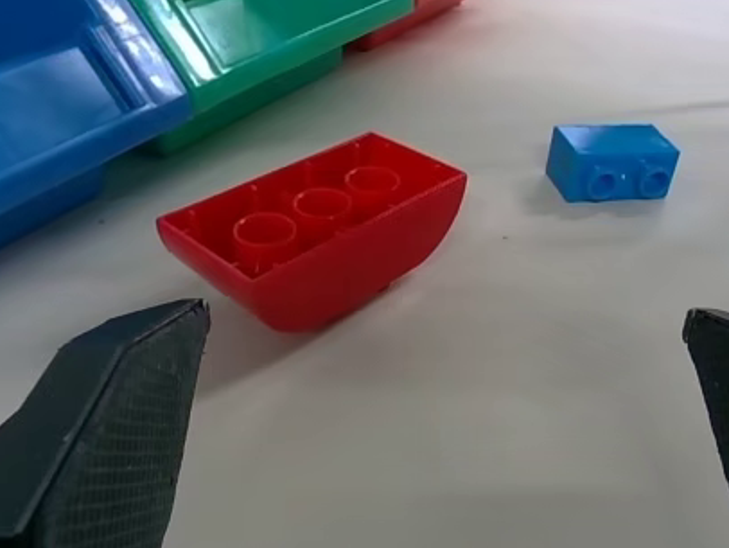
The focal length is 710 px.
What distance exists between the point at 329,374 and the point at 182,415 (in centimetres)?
5.8

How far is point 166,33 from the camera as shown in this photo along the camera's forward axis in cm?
18.9

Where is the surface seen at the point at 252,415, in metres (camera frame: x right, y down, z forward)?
(-0.022, 0.028, 0.139)

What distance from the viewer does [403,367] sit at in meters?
0.15

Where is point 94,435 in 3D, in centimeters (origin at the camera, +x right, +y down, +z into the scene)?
(-2.5, 1.5, 6.7)

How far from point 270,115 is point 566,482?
0.575 feet

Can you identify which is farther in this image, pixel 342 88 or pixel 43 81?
pixel 342 88

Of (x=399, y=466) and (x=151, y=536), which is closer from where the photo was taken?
(x=151, y=536)

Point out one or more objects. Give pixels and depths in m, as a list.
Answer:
- blue brick [614, 162]: 0.201 m
- red brick [316, 227]: 0.155 m

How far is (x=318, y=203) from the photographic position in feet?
0.54

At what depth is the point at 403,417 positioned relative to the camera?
0.457 feet

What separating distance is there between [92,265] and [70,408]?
0.12 meters

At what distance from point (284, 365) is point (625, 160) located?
0.383 feet

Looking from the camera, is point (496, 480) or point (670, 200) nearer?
point (496, 480)

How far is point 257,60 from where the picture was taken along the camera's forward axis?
211 millimetres

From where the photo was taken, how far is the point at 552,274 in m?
0.18

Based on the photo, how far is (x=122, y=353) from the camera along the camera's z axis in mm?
78

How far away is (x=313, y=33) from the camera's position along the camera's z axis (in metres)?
0.23
